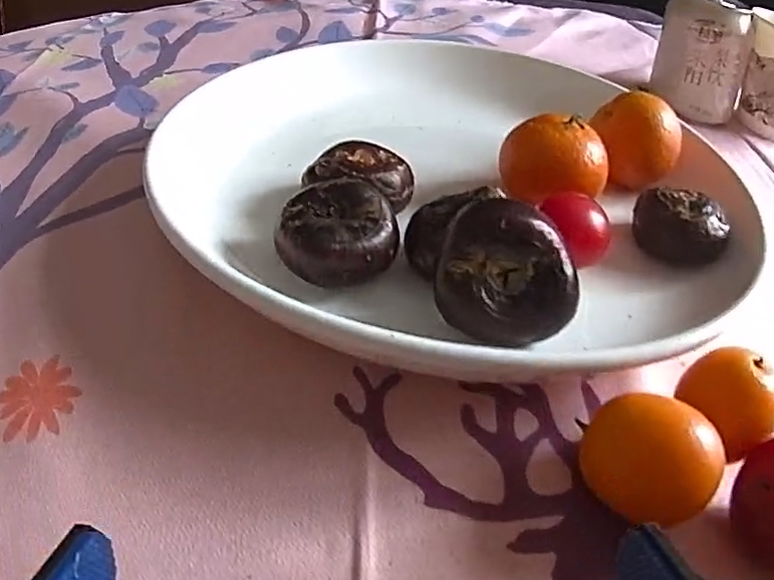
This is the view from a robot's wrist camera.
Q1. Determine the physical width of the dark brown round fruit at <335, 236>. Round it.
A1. ~4 cm

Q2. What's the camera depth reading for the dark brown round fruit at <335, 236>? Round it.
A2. ~19 cm

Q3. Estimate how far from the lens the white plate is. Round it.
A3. ~25 cm

